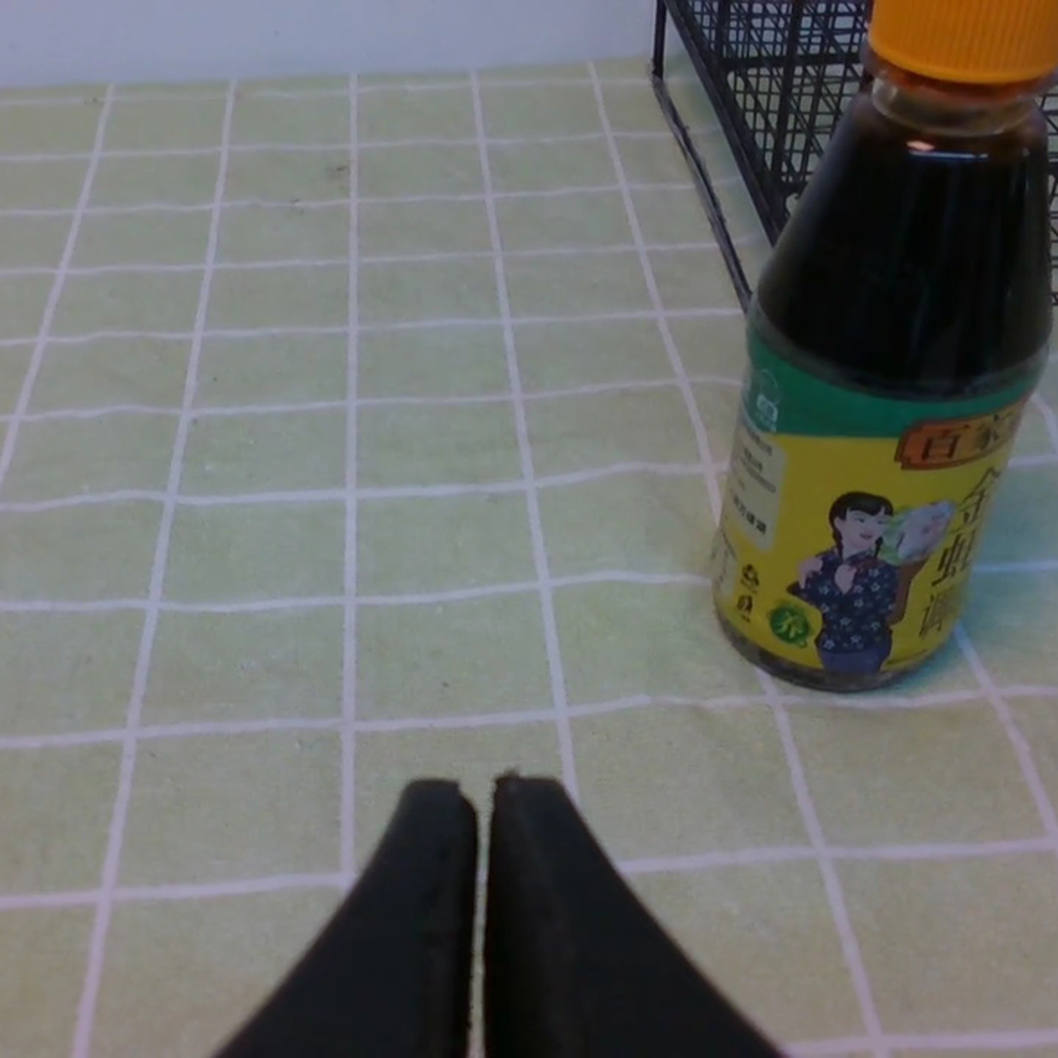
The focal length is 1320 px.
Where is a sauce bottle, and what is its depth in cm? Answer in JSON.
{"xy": [900, 313], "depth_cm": 23.4}
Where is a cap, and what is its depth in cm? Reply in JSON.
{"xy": [966, 41], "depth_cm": 20.8}
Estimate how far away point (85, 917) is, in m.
0.261
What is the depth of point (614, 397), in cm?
38.0
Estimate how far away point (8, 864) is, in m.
0.270
